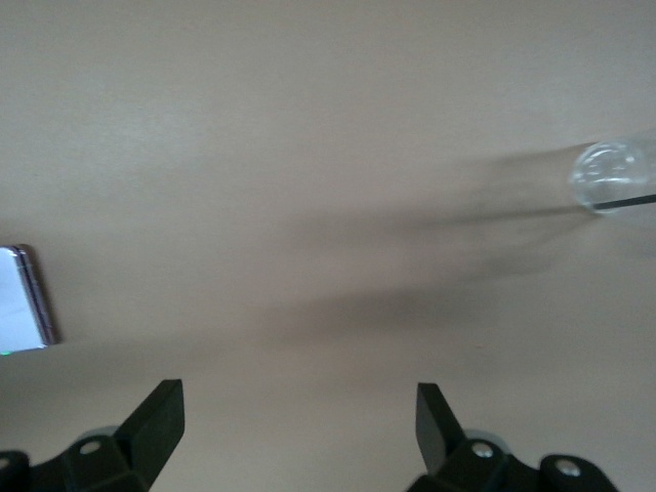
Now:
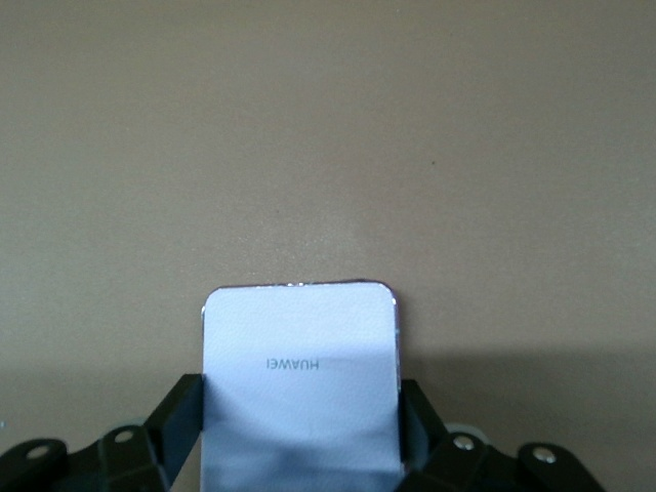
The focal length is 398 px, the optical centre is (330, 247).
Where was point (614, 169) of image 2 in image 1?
[127, 180]
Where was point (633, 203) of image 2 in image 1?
[137, 198]
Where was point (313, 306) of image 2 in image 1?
out of view
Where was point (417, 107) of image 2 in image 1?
[22, 144]
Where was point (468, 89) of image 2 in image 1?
[50, 134]
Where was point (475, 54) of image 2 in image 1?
[51, 111]
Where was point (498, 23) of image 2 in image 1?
[62, 91]
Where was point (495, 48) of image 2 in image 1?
[62, 108]
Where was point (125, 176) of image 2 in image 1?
out of view
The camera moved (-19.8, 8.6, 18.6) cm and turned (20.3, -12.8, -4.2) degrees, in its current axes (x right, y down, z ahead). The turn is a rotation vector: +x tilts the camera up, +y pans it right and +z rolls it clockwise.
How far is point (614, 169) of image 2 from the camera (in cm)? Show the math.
Same point in image 1: (127, 180)
Lens distortion: small
Without the rotation = (127, 180) rotated by (-20.3, 12.8, 4.2) degrees = (230, 312)
Shift in x = 230 - 614 = -384 px
Pixels from centre = 230 - 330 = -100 px
Depth = (focal length * move right - pixels from centre * move ahead) / shift = (398 * (-19.8) - (-100) * 18.6) / (-384) = (-7880.4 - (-1860)) / (-384) = -6020.4 / (-384) = 15.7 cm
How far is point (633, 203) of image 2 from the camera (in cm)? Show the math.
Same point in image 1: (137, 198)
Lens distortion: small
Without the rotation = (137, 198) rotated by (-20.3, 12.8, 4.2) degrees = (235, 330)
Shift in x = 235 - 633 = -398 px
Pixels from centre = 235 - 330 = -95 px
Depth = (focal length * move right - pixels from centre * move ahead) / shift = (398 * (-19.8) - (-95) * 18.6) / (-398) = (-7880.4 - (-1767)) / (-398) = -6113.4 / (-398) = 15.4 cm
